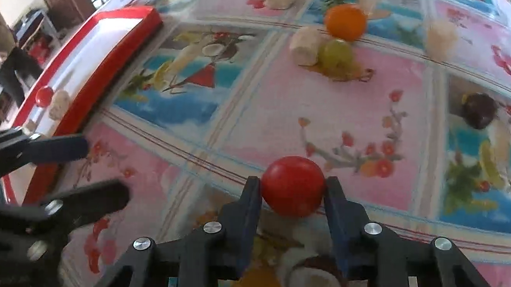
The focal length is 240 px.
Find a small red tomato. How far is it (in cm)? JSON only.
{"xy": [293, 191], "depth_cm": 10.6}
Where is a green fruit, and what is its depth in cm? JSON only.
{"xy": [334, 53], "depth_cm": 16.3}
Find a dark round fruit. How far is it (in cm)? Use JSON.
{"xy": [478, 105], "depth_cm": 13.0}
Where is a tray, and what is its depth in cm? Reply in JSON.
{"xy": [110, 60], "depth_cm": 18.6}
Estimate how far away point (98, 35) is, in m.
0.282
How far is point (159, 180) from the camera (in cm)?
14.3
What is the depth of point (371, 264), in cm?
6.2
